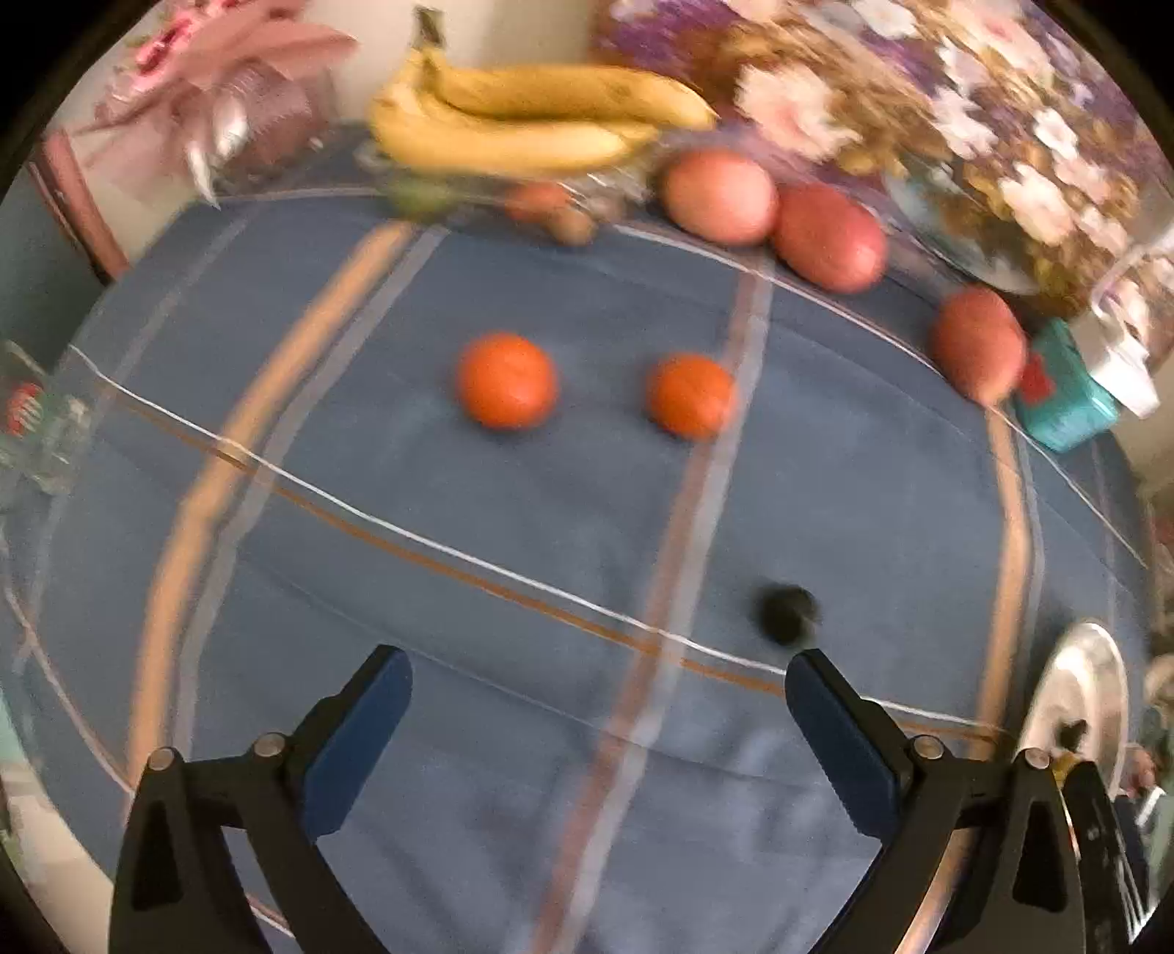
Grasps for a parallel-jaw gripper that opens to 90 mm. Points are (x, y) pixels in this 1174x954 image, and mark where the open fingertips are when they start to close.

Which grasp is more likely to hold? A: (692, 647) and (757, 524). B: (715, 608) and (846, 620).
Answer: B

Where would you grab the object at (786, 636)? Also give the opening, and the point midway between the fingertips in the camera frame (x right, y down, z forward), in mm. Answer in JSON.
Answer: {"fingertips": [[774, 563], [795, 673]], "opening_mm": 46, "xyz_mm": [78, 42, 167]}

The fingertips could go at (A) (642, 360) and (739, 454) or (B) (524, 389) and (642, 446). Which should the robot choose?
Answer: A

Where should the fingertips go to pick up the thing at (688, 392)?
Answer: [[631, 376], [745, 434]]

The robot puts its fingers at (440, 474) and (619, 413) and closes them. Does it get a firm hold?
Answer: No

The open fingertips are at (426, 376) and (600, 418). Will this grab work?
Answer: Yes

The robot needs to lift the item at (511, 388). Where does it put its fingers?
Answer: [[441, 407], [577, 385]]

